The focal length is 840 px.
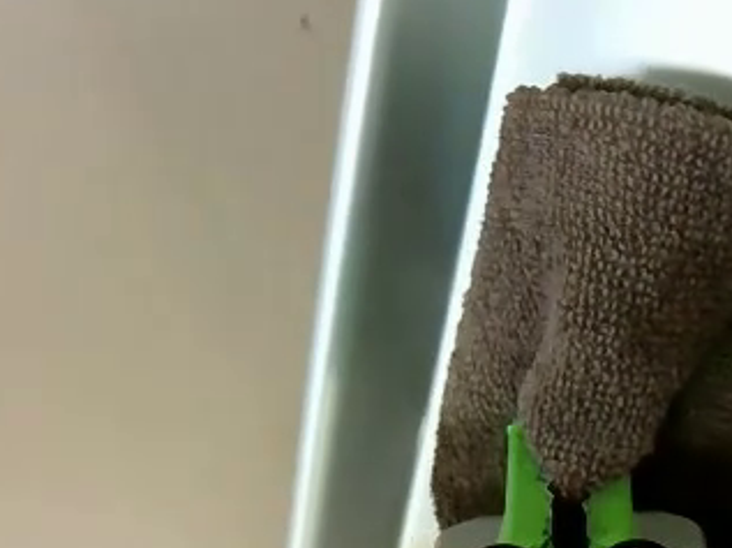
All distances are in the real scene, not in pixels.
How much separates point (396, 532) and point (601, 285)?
10.2 centimetres

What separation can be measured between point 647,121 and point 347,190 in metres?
0.058

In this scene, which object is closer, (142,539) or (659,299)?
(659,299)

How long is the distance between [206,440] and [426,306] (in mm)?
92

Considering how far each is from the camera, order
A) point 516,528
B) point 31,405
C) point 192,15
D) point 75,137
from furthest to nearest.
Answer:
point 31,405, point 75,137, point 192,15, point 516,528

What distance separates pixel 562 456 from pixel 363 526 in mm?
85

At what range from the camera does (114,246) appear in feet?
0.777

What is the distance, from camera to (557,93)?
13.1cm

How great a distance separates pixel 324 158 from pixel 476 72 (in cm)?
4.3

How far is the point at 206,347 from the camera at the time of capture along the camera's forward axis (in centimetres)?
22.2

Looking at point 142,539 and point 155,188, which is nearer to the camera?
point 155,188

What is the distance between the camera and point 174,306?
22.7 centimetres

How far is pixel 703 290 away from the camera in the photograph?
121mm

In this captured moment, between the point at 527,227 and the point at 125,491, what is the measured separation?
186mm

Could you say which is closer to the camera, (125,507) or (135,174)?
(135,174)

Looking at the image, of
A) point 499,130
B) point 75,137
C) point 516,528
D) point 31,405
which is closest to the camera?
point 516,528

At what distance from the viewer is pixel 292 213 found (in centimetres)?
19.3

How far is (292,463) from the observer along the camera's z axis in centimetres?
21.4

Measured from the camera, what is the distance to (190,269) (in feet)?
0.719

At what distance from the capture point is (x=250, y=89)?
0.630ft

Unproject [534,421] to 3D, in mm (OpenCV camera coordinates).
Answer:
(26, 23, 125)

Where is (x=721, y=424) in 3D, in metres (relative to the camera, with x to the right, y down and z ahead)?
(0.059, 0.026, 0.131)

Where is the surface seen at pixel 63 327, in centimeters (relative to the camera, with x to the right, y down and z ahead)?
(-9.9, 1.8, 26.4)
